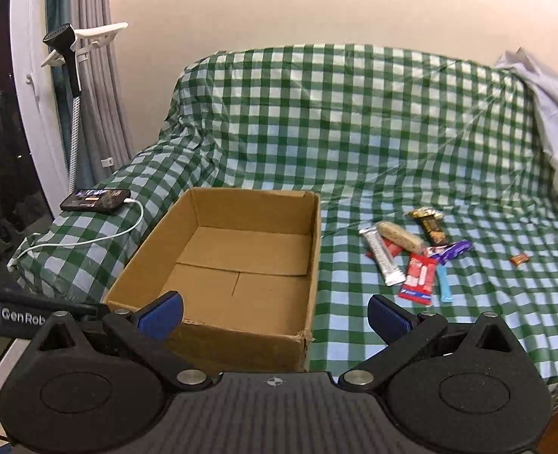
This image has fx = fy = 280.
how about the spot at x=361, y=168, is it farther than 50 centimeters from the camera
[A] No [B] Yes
B
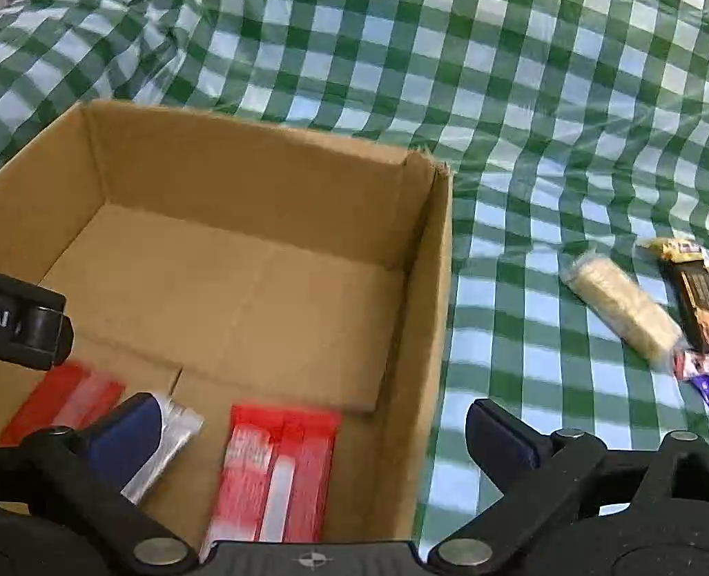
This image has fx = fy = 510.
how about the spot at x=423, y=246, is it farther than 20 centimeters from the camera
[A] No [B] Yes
B
